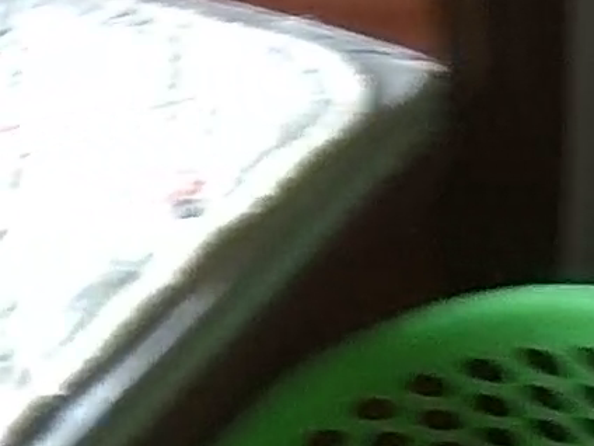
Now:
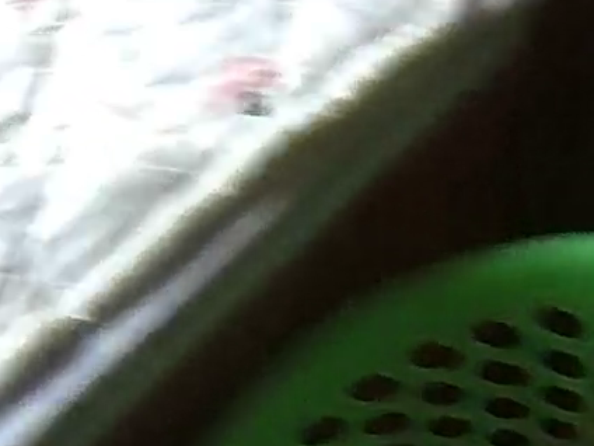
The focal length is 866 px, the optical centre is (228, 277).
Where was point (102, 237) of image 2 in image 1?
[71, 327]
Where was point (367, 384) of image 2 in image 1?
[317, 438]
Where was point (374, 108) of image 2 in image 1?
[295, 201]
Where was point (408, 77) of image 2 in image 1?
[323, 172]
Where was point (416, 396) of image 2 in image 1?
[364, 445]
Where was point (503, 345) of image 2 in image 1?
[435, 395]
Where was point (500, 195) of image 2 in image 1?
[433, 262]
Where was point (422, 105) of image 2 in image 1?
[336, 194]
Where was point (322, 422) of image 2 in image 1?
out of view
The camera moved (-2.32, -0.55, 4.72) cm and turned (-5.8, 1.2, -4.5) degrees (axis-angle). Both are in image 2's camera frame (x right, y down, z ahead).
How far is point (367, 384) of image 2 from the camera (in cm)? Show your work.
In image 1: (317, 438)
Lens distortion: small
With the camera's turn undone = (317, 438) rotated by (5.8, -1.2, 4.5) degrees = (288, 354)
Disparity in x = 288 - 367 = -79 px
Pixels from centre = 288 - 228 = 60 px
Depth = (focal length * move right - pixels from centre * move ahead) / disparity = (866 * (-2.32) - 60 * 4.72) / (-79) = (-2009.12 - 283.2) / (-79) = -2292.32 / (-79) = 29.0 cm
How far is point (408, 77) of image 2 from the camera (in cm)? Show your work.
In image 1: (323, 172)
Lens distortion: too large to triangulate
Estimated depth ≈ 23.8 cm
